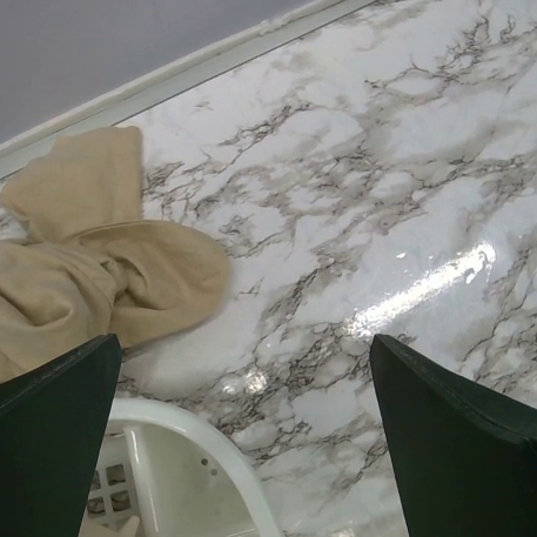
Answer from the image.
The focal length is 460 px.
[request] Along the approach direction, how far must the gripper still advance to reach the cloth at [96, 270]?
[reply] 165 millimeters.
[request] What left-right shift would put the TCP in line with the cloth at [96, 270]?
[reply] 125 millimeters to the left.
